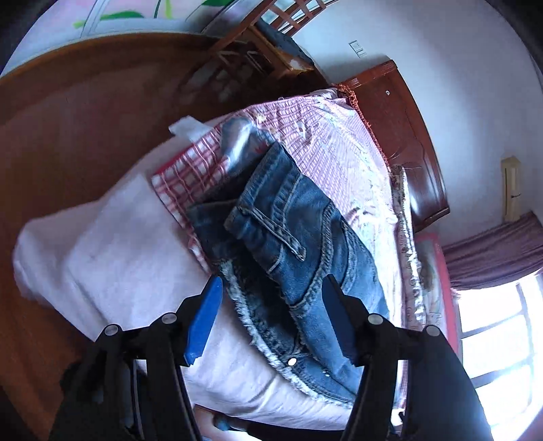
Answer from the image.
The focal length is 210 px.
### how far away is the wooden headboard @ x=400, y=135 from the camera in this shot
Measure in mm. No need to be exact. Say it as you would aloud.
one thousand four hundred twenty millimetres

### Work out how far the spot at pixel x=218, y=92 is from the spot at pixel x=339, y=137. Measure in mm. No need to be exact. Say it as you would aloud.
seven hundred six millimetres

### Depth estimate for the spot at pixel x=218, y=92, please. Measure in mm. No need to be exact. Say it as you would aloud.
eight hundred ninety-two millimetres

